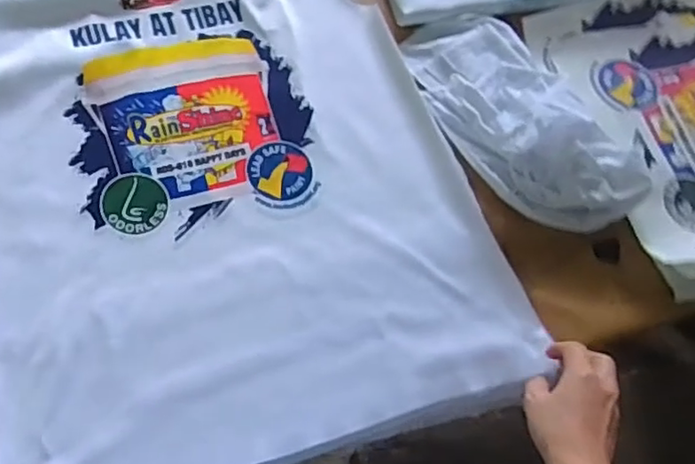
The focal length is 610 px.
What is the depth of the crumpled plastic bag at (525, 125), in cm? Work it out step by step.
Edge pixels: (420, 28), (617, 222)
True size ≈ 31.8 cm
Apparent size = √((617 − 420)² + (222 − 28)²) = 276 px
Depth = focal length × true size / apparent size = 610 × 31.8 / 276 = 70.3 cm
